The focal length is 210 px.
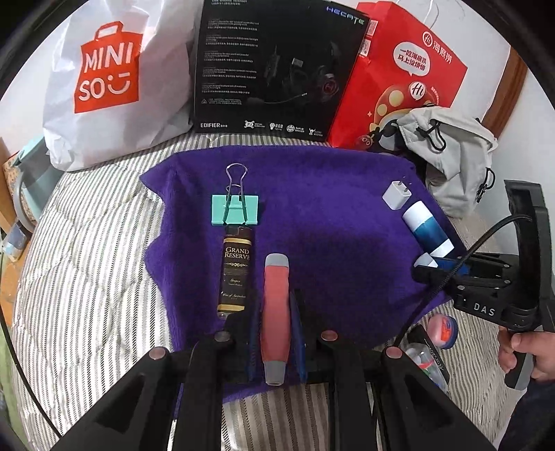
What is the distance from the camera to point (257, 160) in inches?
8.51

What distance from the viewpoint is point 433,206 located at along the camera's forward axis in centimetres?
23.8

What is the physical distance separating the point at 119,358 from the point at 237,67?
0.33 meters

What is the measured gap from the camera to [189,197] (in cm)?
17.9

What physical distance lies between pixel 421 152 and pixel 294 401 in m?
0.34

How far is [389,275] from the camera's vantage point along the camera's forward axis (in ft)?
0.62

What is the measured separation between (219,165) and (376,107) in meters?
0.25

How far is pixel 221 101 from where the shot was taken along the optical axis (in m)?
0.24

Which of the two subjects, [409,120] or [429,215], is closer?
[429,215]

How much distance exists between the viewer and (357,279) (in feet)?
0.59

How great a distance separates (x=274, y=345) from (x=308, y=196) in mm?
169

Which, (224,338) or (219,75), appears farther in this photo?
(219,75)

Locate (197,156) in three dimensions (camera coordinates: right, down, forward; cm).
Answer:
(-7.7, -8.4, 19.1)

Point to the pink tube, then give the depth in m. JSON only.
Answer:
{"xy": [276, 314], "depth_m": 0.109}

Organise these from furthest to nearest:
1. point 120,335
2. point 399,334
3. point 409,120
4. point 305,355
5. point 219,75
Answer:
1. point 409,120
2. point 219,75
3. point 399,334
4. point 120,335
5. point 305,355

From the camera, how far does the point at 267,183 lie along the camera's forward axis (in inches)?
8.87

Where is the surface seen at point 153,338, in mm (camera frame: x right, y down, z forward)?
(-90, 72, 128)

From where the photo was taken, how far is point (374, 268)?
19.1cm
